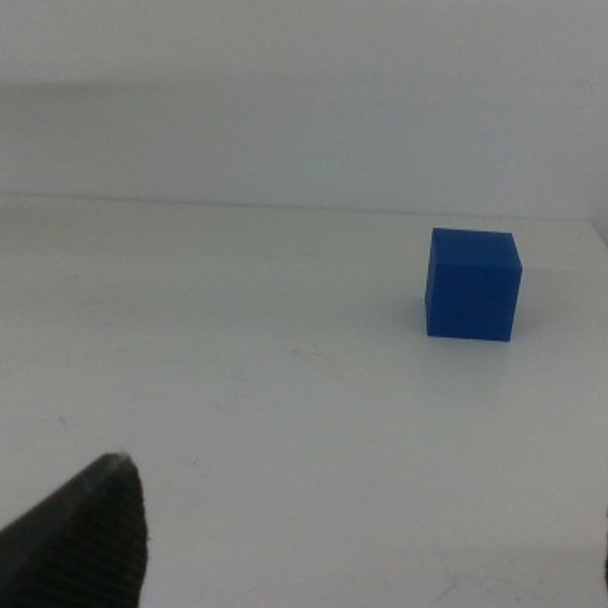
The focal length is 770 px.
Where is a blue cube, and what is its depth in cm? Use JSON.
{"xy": [473, 285], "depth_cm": 45.0}
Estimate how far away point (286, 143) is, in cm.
62.5
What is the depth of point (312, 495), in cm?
34.4
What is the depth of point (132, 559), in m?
0.111
